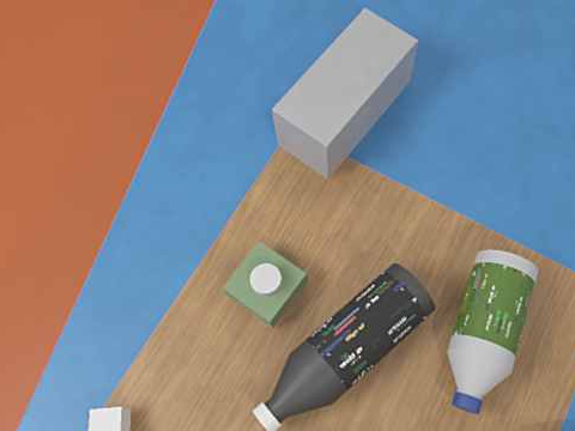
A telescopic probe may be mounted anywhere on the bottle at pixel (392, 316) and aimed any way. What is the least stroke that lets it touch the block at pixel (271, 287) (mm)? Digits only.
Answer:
40
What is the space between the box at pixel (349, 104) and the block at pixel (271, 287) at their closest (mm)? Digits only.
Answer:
120
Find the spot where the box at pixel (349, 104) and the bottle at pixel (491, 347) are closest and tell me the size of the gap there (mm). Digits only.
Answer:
201
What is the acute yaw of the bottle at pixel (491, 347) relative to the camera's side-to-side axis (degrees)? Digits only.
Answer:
68
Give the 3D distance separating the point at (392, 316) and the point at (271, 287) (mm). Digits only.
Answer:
133
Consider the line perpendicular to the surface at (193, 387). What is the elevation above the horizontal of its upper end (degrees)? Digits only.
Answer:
90
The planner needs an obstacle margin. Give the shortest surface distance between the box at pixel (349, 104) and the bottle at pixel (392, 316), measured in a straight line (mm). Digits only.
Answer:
141
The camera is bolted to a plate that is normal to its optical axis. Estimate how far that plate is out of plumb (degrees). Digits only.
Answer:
68
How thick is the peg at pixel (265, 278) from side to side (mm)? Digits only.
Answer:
33
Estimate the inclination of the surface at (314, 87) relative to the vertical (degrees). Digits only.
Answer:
90
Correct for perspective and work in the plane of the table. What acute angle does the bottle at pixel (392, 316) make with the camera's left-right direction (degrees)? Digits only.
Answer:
40
